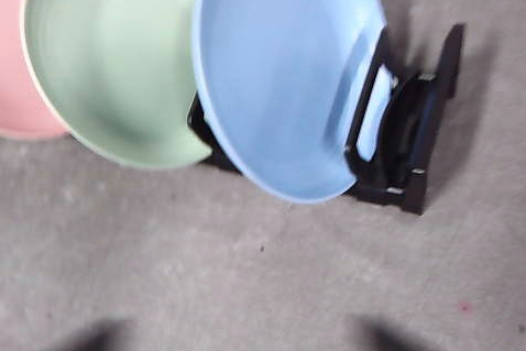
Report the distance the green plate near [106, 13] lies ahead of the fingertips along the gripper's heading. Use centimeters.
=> 33.5 cm
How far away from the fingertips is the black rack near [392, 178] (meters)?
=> 0.293 m
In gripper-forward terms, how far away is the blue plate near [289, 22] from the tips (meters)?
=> 0.282 m
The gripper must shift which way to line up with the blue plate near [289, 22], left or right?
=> right
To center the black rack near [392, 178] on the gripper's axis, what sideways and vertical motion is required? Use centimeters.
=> right by 11.9 cm; down by 4.3 cm
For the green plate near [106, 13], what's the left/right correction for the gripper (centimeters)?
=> left by 10.9 cm
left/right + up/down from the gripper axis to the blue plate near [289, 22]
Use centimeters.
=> right by 3.7 cm; up by 7.1 cm
